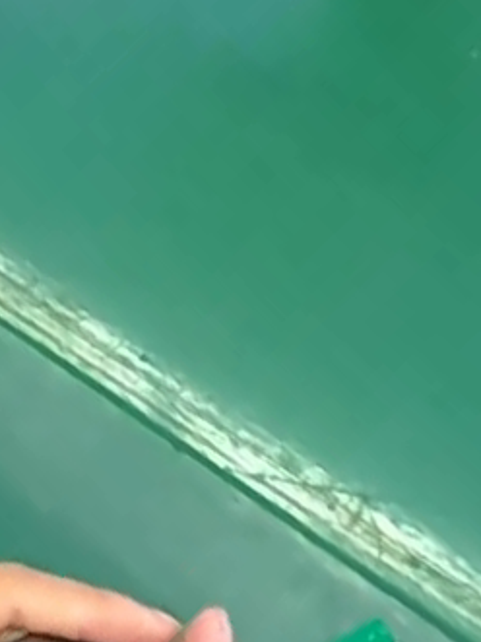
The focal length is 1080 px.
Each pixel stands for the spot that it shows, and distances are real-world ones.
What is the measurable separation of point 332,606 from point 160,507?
70 mm

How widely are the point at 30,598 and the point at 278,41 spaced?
20.65 inches

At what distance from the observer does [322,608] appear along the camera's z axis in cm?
39.1

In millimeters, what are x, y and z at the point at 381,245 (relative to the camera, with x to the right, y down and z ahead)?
(95, -52, 746)

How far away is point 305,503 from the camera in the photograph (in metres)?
0.414

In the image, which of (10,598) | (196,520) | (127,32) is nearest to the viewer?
(10,598)

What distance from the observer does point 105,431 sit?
0.409 meters

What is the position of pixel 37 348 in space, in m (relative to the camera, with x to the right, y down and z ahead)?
(-0.080, 0.011, 0.421)

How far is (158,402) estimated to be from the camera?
42.7 cm

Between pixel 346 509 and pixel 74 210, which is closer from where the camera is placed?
pixel 346 509

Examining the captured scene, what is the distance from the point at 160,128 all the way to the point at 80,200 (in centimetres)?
7.4

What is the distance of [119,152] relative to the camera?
2.398 ft

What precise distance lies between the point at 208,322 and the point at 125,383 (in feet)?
1.108

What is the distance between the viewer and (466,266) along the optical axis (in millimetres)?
734

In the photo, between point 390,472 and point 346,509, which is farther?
point 390,472

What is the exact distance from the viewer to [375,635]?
1.260 feet

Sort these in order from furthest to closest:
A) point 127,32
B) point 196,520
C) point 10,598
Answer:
1. point 127,32
2. point 196,520
3. point 10,598

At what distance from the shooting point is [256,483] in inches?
16.28

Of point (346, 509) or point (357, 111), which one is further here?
point (357, 111)

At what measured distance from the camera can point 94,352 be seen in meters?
0.431

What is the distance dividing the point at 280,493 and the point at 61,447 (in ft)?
0.278

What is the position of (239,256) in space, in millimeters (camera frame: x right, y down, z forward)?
(-1, -45, 757)

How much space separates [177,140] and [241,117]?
0.046m
